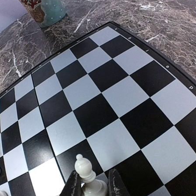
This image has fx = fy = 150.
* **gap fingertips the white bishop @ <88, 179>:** 0.5 in
